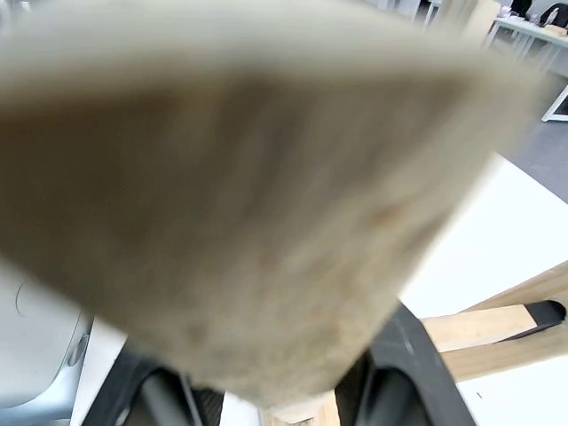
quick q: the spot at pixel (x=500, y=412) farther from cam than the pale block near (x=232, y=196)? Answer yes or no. Yes.
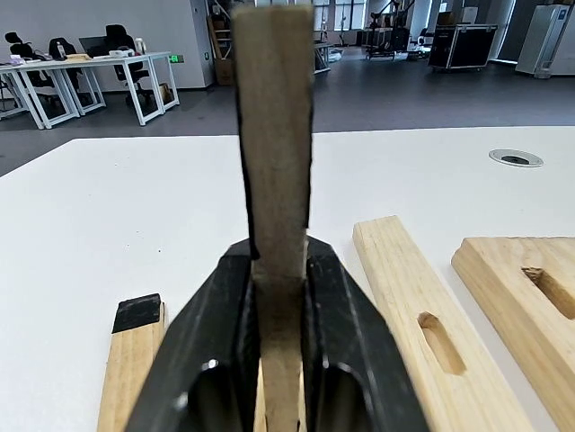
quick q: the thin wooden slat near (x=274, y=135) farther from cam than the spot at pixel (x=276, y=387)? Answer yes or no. No.
